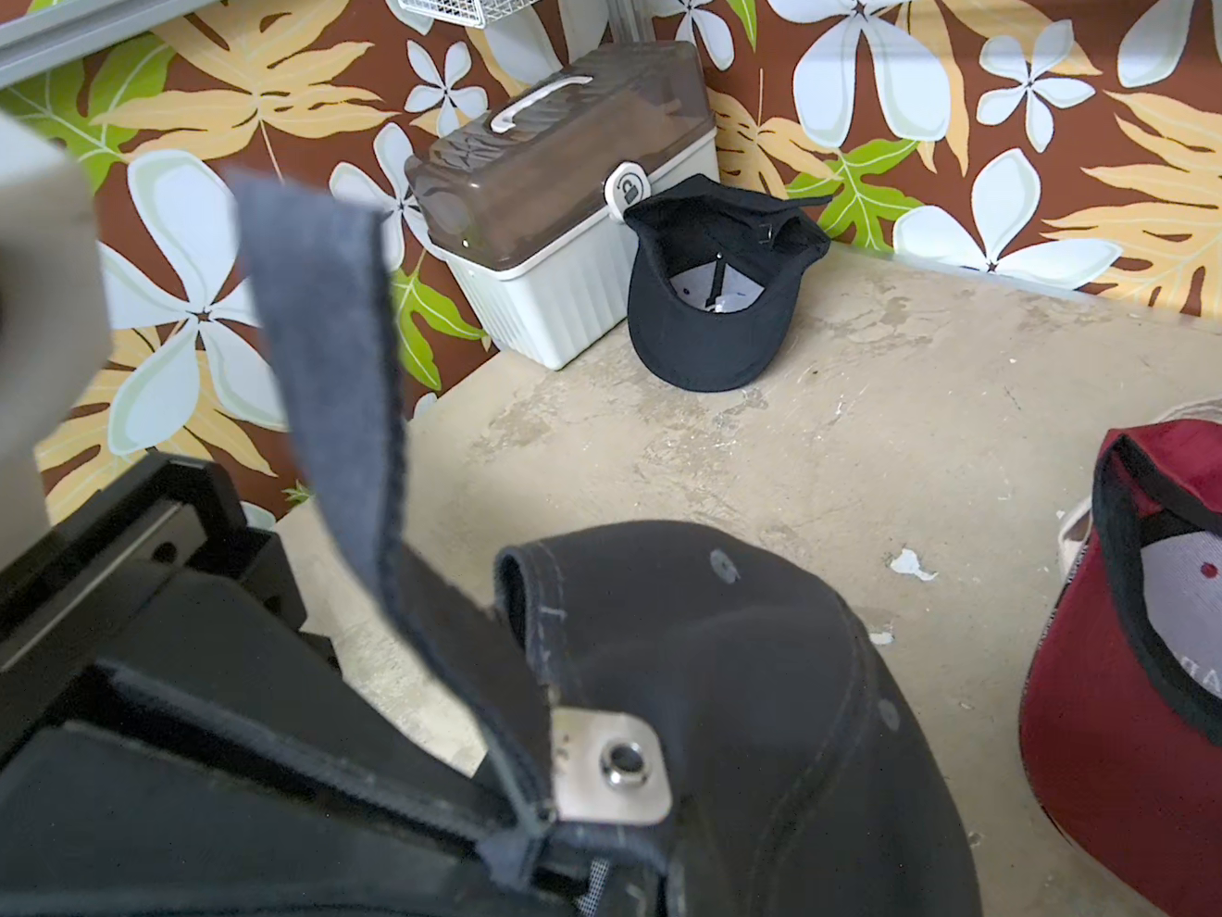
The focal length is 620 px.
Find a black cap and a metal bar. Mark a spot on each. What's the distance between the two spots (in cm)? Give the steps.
Black cap: at (697, 224), depth: about 70.3 cm
Metal bar: at (24, 47), depth: about 45.7 cm
Offset in the image plane: about 51.4 cm
Depth offset = 70.3 - 45.7 = 24.6 cm
Total distance = sqrt(offset in the image plane^2 + depth offset^2) = sqrt(51.4^2 + 24.6^2) = 57.0 cm
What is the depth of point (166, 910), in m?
0.08
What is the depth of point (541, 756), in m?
0.09
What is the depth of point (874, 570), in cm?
45.6
